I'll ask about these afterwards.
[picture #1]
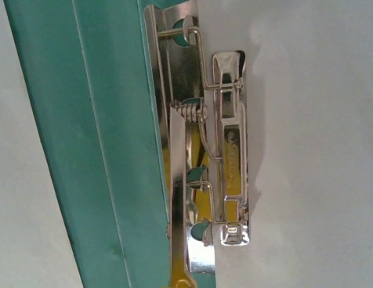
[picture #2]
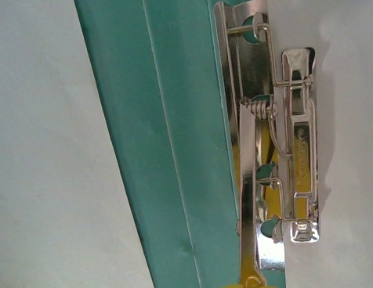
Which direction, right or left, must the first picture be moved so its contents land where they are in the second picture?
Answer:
Right.
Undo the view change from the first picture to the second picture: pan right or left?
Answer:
Right.
